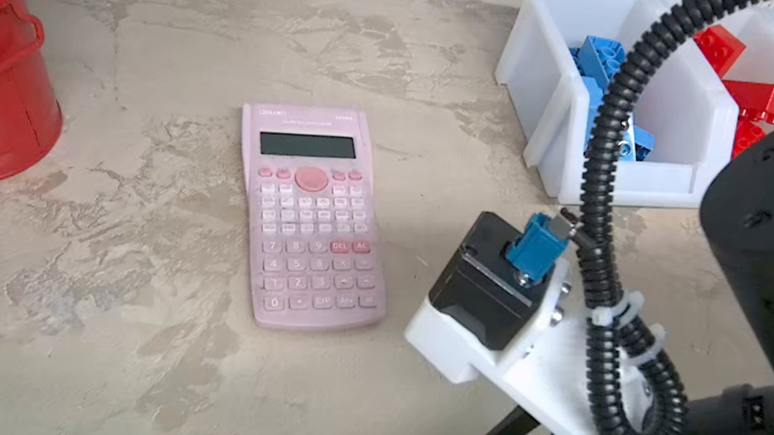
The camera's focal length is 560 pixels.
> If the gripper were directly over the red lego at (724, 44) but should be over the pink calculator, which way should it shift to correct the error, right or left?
left
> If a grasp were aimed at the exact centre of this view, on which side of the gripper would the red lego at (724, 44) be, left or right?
right
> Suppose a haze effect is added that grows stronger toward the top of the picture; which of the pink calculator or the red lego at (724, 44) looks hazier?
the red lego
